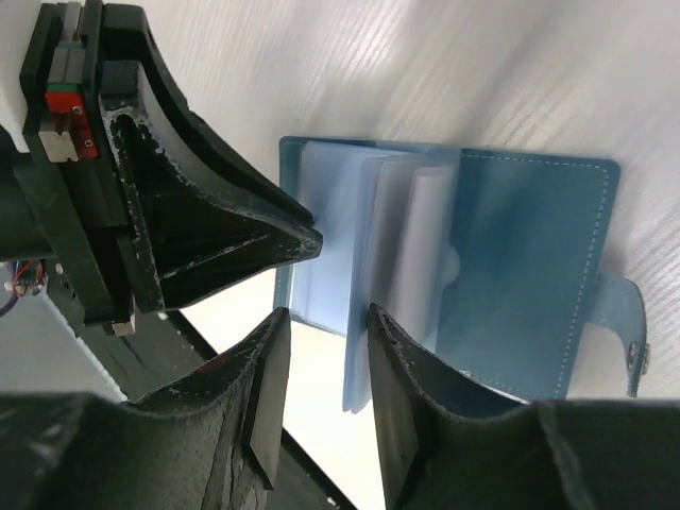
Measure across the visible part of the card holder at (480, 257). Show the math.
Real span: about 17.2 cm
Edge pixels: (278, 272), (635, 285)
Span in pixels = sqrt((635 - 278)^2 + (285 - 272)^2) = 357 px
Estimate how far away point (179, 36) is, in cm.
25.0
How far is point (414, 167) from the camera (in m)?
0.167
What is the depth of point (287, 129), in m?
0.224
